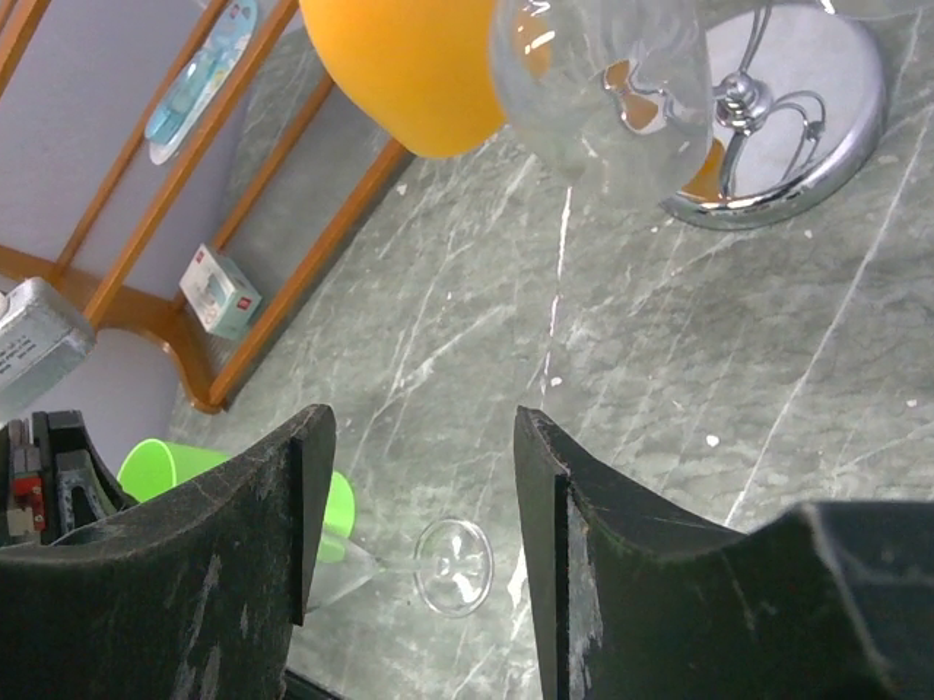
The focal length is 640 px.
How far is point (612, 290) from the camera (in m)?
0.431
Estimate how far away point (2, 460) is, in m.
0.201
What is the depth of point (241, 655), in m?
0.083
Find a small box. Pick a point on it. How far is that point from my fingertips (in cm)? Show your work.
Where the fingertips would meet: at (423, 426), depth ≈ 14.9 cm
Small box: at (224, 298), depth ≈ 64.1 cm
Forward = object depth − fingertip depth = 64.1 − 14.9 = 49.2 cm
Right of the fingertips ≈ -22.1 cm
Down from the fingertips ≈ -6.8 cm
Straight-line distance = √(forward² + right² + down²) = √(49.2² + (-22.1)² + (-6.8)²) = 54.4 cm
